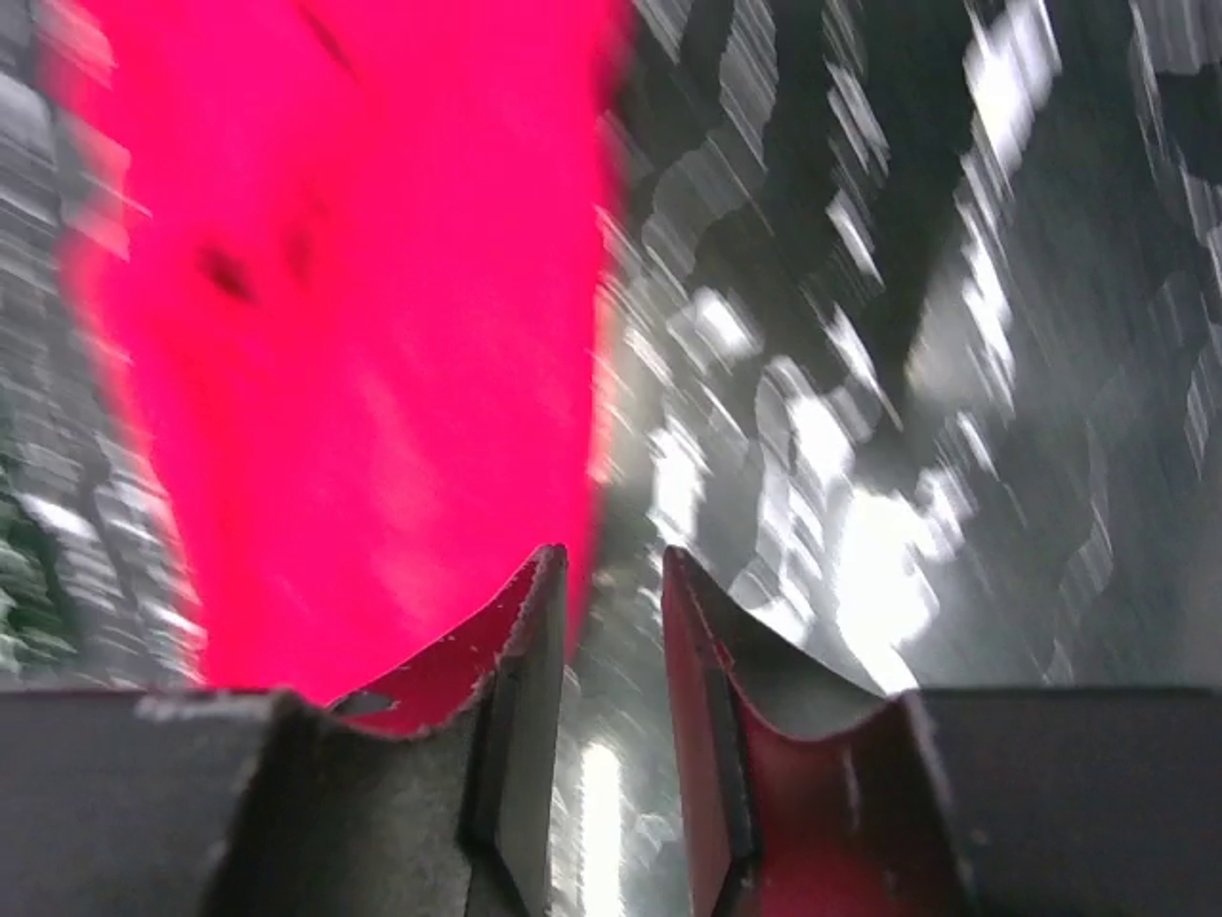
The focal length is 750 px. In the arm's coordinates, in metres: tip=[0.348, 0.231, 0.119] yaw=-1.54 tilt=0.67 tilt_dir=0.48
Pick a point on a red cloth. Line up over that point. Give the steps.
Red cloth: at (346, 316)
Going straight down, the gripper lands at: (719, 441)
Gap right in the picture ~ -0.132 m
Gap up in the picture ~ 0.039 m
Picture right, in the arm's axes = (cos(yaw), sin(yaw)) = (cos(-1.54), sin(-1.54)) = (0.031, -1.000)
Picture up, in the arm's axes = (-sin(yaw), cos(yaw)) = (1.000, 0.031)
Move = gap right * picture right + gap up * picture up = -0.132 * (0.031, -1.000) + 0.039 * (1.000, 0.031) = (0.035, 0.133) m
New position = tip + move = (0.348, 0.231) + (0.035, 0.133) = (0.383, 0.364) m
Distance to move = sqrt(0.035**2 + 0.133**2) = 0.138 m
Lined up already (within 0.02 m)? 0.138 >= 0.02, so no
